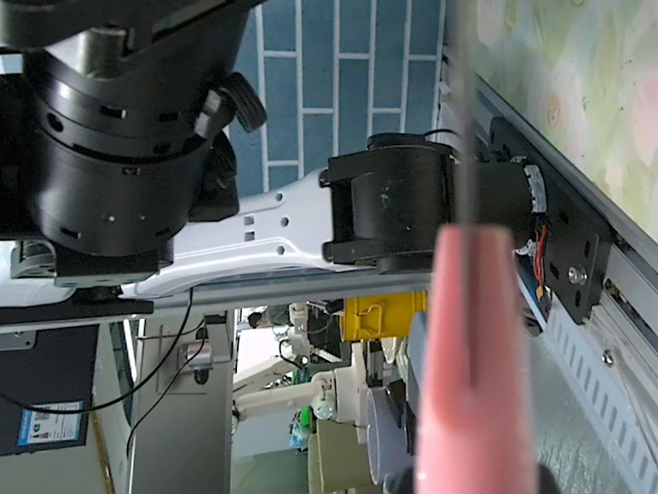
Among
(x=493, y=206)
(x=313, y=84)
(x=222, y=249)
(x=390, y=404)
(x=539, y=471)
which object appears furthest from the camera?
(x=390, y=404)

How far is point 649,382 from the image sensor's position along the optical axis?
11.51 inches

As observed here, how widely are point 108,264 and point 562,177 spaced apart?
28.3 cm

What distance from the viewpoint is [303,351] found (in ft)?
4.443

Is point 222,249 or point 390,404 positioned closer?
point 222,249

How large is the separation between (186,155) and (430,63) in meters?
0.548

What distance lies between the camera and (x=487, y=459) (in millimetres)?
65

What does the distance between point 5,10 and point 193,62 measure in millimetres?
67

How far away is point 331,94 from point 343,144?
62 millimetres

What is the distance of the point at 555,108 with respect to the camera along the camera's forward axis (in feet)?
1.256

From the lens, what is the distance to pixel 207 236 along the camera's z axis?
42.0cm

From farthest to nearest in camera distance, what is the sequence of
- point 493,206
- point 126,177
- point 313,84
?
point 313,84, point 493,206, point 126,177

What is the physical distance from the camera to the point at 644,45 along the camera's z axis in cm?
27.2

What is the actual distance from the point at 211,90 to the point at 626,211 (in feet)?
0.795

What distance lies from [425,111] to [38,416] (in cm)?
63.4

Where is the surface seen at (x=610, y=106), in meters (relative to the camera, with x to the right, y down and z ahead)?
(0.168, -0.077, 0.311)

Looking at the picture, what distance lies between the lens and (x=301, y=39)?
2.138ft

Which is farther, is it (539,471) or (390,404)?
(390,404)

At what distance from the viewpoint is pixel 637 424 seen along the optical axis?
0.302 meters

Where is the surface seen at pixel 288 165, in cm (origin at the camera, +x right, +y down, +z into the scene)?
(-4.2, -9.4, 72.7)

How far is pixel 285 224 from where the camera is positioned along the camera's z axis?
38.9 cm

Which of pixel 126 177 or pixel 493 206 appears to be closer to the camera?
pixel 126 177

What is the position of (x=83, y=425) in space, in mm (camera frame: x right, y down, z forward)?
(-310, 214, 911)
